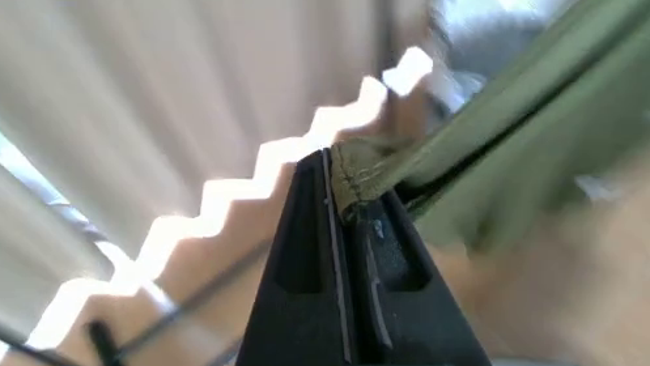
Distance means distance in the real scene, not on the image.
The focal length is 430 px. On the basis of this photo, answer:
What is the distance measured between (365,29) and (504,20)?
318 mm

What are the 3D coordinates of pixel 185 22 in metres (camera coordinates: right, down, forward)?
(-0.254, -0.291, 0.761)

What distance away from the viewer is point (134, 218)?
3.228 feet

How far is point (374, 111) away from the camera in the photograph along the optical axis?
1256mm

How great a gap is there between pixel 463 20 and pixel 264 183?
62.3 cm

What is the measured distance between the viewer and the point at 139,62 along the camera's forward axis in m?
0.77

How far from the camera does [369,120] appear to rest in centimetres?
124.0

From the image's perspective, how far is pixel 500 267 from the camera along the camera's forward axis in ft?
3.20

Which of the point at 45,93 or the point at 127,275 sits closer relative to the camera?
the point at 45,93

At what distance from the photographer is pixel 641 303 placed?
0.92m

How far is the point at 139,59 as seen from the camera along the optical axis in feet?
2.51

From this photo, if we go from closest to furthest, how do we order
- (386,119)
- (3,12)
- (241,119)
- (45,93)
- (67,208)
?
(3,12) < (45,93) < (67,208) < (241,119) < (386,119)

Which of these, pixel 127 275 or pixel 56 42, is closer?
pixel 56 42

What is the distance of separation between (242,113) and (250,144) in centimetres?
10.5

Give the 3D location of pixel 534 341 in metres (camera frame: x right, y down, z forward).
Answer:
(0.423, 0.322, 0.891)

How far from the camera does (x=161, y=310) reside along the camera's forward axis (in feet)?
3.24

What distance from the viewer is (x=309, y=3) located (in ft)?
3.02

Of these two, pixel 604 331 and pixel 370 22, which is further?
pixel 370 22

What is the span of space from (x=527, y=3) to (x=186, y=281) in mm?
1006

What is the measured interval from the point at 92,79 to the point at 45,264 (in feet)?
1.54

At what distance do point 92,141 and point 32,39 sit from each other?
0.22 meters

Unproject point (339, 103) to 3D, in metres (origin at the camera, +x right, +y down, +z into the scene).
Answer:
(0.037, -0.221, 1.194)

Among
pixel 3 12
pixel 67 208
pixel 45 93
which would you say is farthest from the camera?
pixel 67 208
